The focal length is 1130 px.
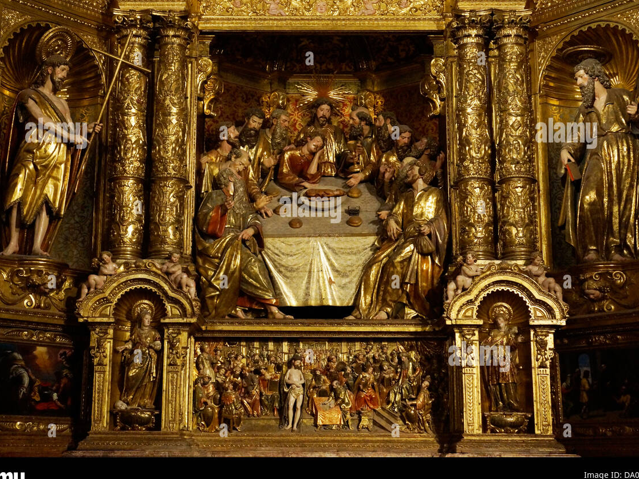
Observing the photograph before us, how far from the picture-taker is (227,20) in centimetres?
1687

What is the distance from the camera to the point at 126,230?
15525 mm

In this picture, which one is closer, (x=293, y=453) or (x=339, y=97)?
(x=293, y=453)

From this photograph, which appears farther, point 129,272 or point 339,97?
point 339,97

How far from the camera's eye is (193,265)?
51.4 ft

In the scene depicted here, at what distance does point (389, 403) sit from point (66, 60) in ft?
22.1

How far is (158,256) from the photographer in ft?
50.7

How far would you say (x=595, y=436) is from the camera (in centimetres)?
1505

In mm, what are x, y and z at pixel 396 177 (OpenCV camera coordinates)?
(1149, -931, 16865)

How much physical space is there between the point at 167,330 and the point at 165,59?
159 inches

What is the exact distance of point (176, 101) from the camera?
52.8 feet

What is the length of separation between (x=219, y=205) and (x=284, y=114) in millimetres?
2351

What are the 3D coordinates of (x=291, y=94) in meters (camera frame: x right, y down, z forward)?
(-0.45, -2.35, 18.35)

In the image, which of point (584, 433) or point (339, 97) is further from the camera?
point (339, 97)

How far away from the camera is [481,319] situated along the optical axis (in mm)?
14843

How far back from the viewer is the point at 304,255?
16.3m

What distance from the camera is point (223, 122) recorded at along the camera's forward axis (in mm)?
17715

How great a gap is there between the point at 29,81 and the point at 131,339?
177 inches

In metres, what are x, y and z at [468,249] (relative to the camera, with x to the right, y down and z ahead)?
(2.03, 0.14, 15.49)

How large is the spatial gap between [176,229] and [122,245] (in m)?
0.77
